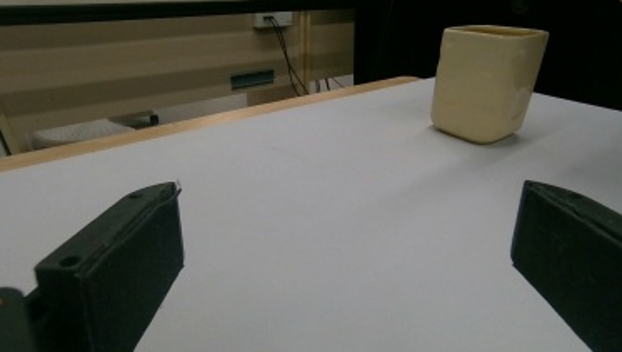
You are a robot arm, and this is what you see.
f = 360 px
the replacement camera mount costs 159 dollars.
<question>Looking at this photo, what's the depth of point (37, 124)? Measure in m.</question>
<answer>1.181</answer>
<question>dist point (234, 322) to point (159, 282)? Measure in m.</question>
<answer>0.112</answer>
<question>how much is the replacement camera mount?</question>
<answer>it costs 159 dollars.</answer>
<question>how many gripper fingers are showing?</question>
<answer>there are two gripper fingers showing.</answer>
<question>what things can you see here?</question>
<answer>there's a pale yellow cup on a white tabletop, two dark gripper fingers, and some cables in the background.</answer>
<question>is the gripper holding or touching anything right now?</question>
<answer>no, nothing</answer>
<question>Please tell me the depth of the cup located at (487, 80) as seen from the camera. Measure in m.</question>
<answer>0.351</answer>
